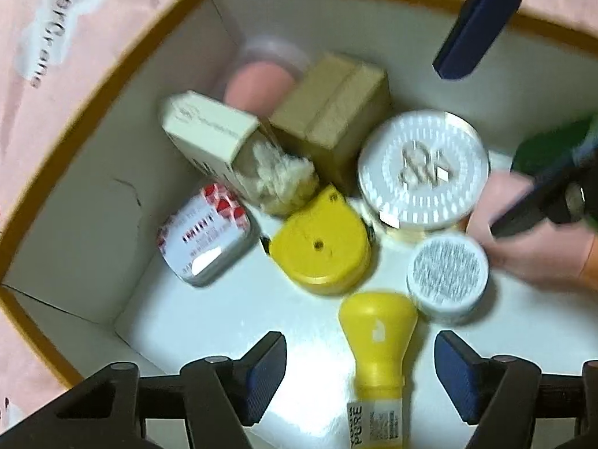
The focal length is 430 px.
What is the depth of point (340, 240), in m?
0.23
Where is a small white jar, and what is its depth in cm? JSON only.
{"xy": [447, 270], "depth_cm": 19.8}
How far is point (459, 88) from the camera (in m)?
0.21
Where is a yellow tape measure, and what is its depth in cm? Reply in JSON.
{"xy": [320, 251], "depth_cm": 22.9}
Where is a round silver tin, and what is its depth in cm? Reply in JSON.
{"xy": [424, 167], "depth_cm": 22.6}
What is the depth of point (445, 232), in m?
0.22
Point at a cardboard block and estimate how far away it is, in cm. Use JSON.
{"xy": [331, 113], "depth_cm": 21.7}
